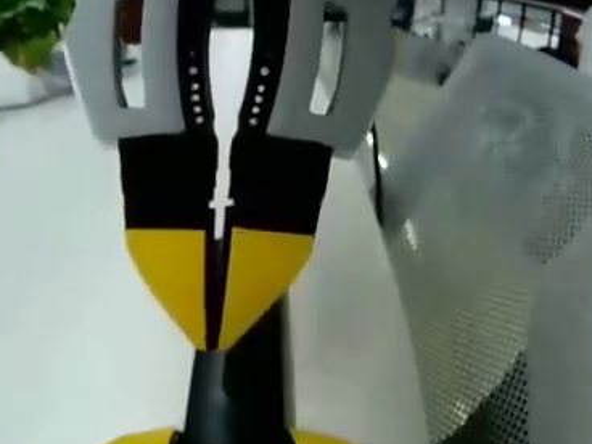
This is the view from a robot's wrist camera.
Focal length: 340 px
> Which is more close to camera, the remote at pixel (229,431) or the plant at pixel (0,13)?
The remote.
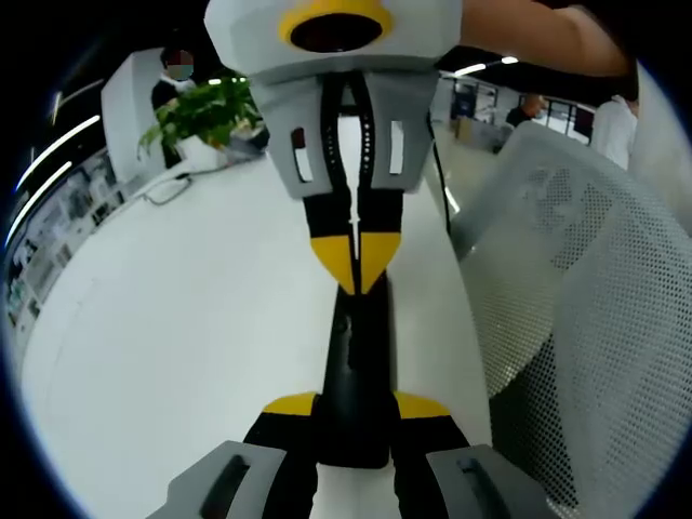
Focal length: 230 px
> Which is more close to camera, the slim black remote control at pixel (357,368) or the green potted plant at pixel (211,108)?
The slim black remote control.
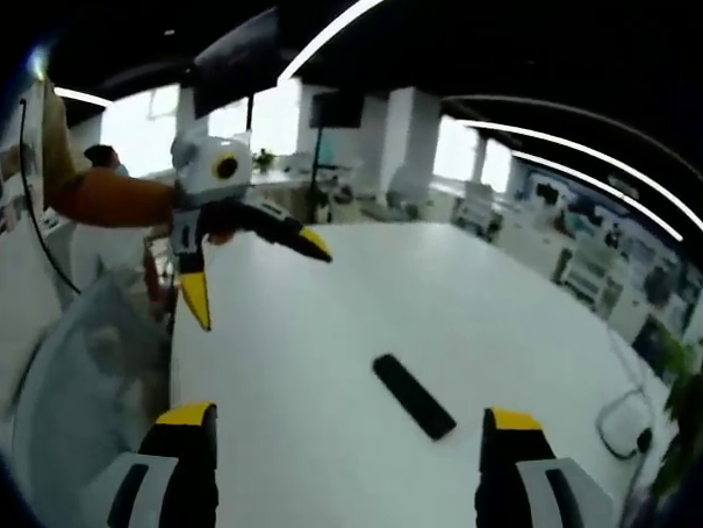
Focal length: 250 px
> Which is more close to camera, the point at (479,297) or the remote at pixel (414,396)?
The remote at pixel (414,396).
